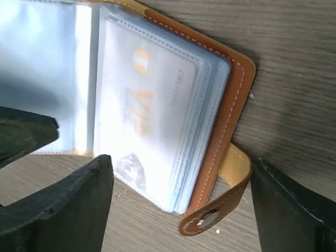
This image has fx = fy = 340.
To reach the pale credit card at column 148, row 117, the hand has to go left.
